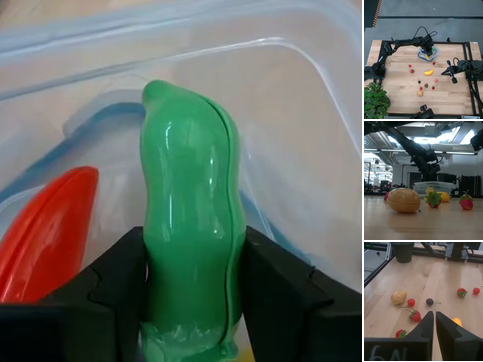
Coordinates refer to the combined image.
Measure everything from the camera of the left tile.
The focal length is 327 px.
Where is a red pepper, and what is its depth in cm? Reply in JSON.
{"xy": [37, 246], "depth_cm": 10.5}
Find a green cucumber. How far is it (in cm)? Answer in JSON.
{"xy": [190, 191], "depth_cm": 8.1}
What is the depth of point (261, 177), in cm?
16.6
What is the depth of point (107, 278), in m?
0.069
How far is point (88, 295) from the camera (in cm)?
6.2
